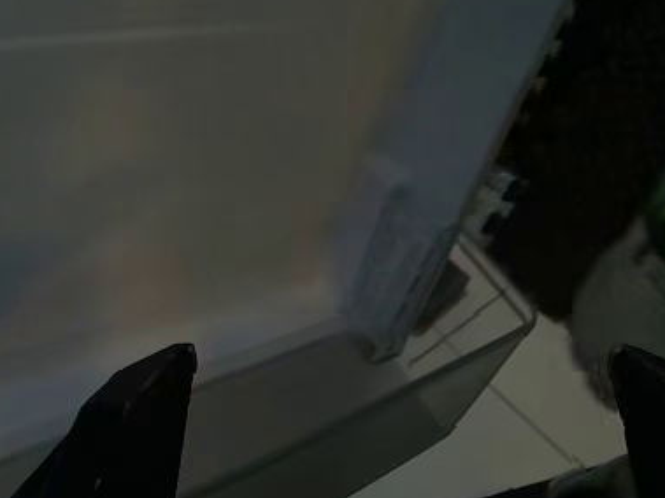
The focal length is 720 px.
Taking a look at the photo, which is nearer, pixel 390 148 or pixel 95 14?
pixel 95 14

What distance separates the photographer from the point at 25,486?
0.08 m

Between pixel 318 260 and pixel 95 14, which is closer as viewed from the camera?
pixel 95 14

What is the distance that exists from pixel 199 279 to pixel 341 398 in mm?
104

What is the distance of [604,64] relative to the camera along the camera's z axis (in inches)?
33.89

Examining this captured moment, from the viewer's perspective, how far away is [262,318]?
0.40m

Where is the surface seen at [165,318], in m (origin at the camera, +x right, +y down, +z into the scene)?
(-0.082, 0.034, 0.358)

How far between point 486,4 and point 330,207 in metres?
0.13

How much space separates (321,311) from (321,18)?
18.1 cm

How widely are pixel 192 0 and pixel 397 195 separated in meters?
0.16

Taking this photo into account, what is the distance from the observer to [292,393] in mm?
383

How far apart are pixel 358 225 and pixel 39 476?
1.061ft

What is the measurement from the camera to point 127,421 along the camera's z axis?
8.7cm

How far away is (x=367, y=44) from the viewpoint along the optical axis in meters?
0.32

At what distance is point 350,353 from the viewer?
0.41m

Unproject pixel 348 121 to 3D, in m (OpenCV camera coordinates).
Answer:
(0.009, -0.062, 0.348)

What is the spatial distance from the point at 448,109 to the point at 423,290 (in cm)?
9.9

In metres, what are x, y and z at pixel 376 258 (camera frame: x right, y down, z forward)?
(0.026, 0.005, 0.397)

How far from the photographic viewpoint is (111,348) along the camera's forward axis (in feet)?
1.13

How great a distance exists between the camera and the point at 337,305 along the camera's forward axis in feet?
1.40
